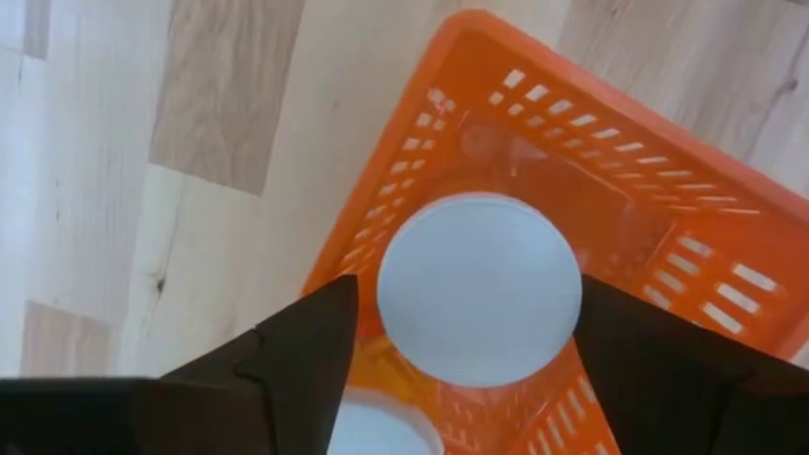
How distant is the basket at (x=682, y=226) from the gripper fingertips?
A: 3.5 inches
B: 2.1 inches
A
